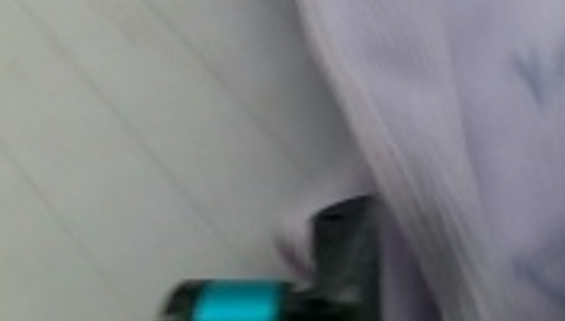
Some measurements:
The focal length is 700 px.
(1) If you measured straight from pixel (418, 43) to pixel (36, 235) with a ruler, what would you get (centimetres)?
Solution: 7.6 centimetres
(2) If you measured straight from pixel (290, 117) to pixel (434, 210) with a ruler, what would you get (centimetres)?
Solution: 5.3 centimetres
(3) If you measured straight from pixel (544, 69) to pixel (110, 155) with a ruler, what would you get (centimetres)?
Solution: 8.5 centimetres
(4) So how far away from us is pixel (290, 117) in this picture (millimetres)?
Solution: 145 millimetres
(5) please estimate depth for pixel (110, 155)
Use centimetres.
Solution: 14.1 centimetres
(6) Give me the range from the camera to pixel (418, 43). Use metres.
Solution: 0.123 metres
